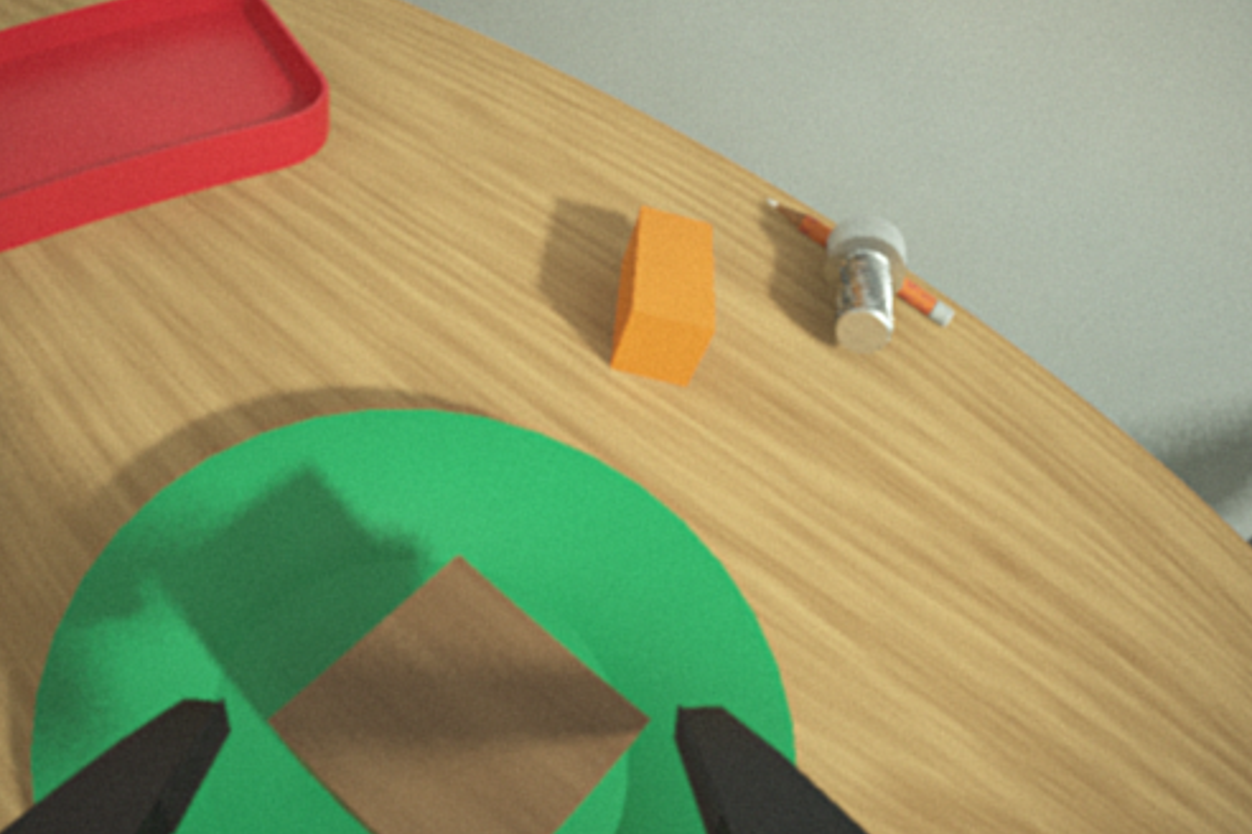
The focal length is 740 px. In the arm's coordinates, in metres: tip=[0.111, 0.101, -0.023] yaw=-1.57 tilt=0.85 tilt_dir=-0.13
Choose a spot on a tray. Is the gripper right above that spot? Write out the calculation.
Tray: at (118, 108)
Where the gripper would land if it went straight down: (432, 767)
Error right in the picture ≈ -0.150 m
Error up in the picture ≈ 0.234 m
Picture right, in the arm's axes = (cos(yaw), sin(yaw)) = (cos(-1.57), sin(-1.57)) = (0.001, -1.000)
Picture up, in the arm's axes = (-sin(yaw), cos(yaw)) = (1.000, 0.001)
Move = error right × picture right + error up × picture up = -0.150 × (0.001, -1.000) + 0.234 × (1.000, 0.001) = (0.234, 0.150) m
New position = tip + move = (0.111, 0.101) + (0.234, 0.150) = (0.345, 0.251) m
Length of the move = √(0.234² + 0.150²) = 0.278 m
Lined up (within 0.02 m)? 0.278 ≥ 0.02, so no
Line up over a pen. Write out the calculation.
Pen: at (904, 296)
Where the gripper would land if it went straight down: (432, 767)
Error right in the picture ≈ 0.175 m
Error up in the picture ≈ 0.165 m
Picture right, in the arm's axes = (cos(yaw), sin(yaw)) = (cos(-1.57), sin(-1.57)) = (0.001, -1.000)
Picture up, in the arm's axes = (-sin(yaw), cos(yaw)) = (1.000, 0.001)
Move = error right × picture right + error up × picture up = 0.175 × (0.001, -1.000) + 0.165 × (1.000, 0.001) = (0.165, -0.175) m
New position = tip + move = (0.111, 0.101) + (0.165, -0.175) = (0.276, -0.074) m
Length of the move = √(0.165² + (-0.175)²) = 0.241 m
Lined up before the move (within 0.02 m)? 0.241 ≥ 0.02, so no
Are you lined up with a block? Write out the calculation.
Block: at (665, 298)
Where the gripper would land if it went straight down: (432, 767)
Error right in the picture ≈ 0.058 m
Error up in the picture ≈ 0.122 m
Picture right, in the arm's axes = (cos(yaw), sin(yaw)) = (cos(-1.57), sin(-1.57)) = (0.001, -1.000)
Picture up, in the arm's axes = (-sin(yaw), cos(yaw)) = (1.000, 0.001)
Move = error right × picture right + error up × picture up = 0.058 × (0.001, -1.000) + 0.122 × (1.000, 0.001) = (0.122, -0.058) m
New position = tip + move = (0.111, 0.101) + (0.122, -0.058) = (0.233, 0.043) m
Length of the move = √(0.122² + (-0.058)²) = 0.135 m
Lined up (within 0.02 m)? 0.135 ≥ 0.02, so no
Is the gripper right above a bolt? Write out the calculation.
Bolt: at (863, 280)
Where the gripper would land if it went straight down: (432, 767)
Error right in the picture ≈ 0.136 m
Error up in the picture ≈ 0.146 m
Picture right, in the arm's axes = (cos(yaw), sin(yaw)) = (cos(-1.57), sin(-1.57)) = (0.001, -1.000)
Picture up, in the arm's axes = (-sin(yaw), cos(yaw)) = (1.000, 0.001)
Move = error right × picture right + error up × picture up = 0.136 × (0.001, -1.000) + 0.146 × (1.000, 0.001) = (0.146, -0.136) m
New position = tip + move = (0.111, 0.101) + (0.146, -0.136) = (0.257, -0.035) m
Length of the move = √(0.146² + (-0.136)²) = 0.200 m
Lined up (within 0.02 m)? 0.200 ≥ 0.02, so no
